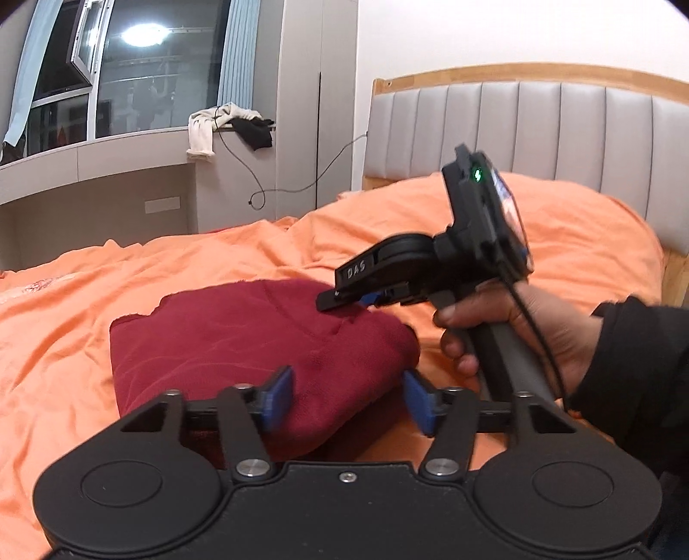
Which of the dark red garment near (241, 340) and point (218, 97) is at the greater distance from the camera? Tell me briefly.

My answer is point (218, 97).

What's the distance from my viewpoint to point (247, 212)? Tell me briefly.

Roughly 1.71 meters.

From the camera, how far is the grey padded headboard near (538, 129)? Tell me briefly.

0.80 meters or so.

Order the orange bed sheet near (107, 276) and point (351, 158) by distance to the camera: which is closest? Tell me briefly.

Pretty sure it's the orange bed sheet near (107, 276).

